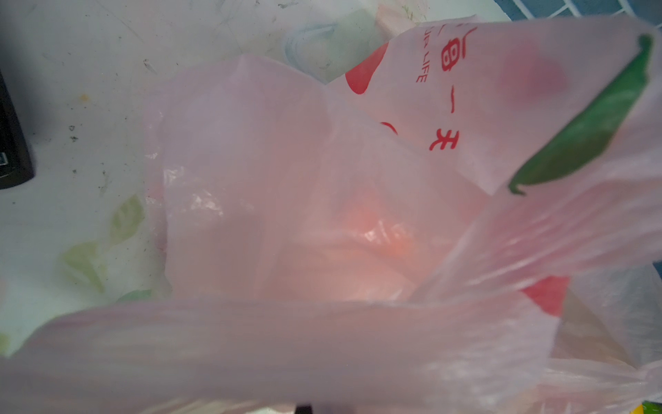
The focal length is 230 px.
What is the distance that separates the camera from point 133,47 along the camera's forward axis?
163 millimetres

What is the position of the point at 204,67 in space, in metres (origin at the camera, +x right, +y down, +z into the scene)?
(-0.093, -0.113, 0.180)

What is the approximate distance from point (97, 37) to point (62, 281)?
15.0 centimetres

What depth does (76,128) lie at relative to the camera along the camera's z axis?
0.486 ft

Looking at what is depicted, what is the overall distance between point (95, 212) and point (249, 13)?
18.8 centimetres

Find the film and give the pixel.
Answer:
(369, 233)

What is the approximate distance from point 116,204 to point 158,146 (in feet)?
0.149

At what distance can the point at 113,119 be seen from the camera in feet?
0.513

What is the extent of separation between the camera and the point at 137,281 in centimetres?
15.7

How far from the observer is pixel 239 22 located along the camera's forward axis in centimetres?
19.5

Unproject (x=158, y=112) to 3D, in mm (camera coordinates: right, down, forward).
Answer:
(-118, -74, 167)

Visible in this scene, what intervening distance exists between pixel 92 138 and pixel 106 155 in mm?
12

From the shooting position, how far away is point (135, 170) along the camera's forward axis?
160 mm

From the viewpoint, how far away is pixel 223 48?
18.8 cm

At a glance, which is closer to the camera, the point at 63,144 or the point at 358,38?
the point at 63,144

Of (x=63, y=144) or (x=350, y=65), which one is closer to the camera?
(x=63, y=144)

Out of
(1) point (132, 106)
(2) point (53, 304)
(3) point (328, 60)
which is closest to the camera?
(2) point (53, 304)

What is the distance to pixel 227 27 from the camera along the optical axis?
0.191 metres
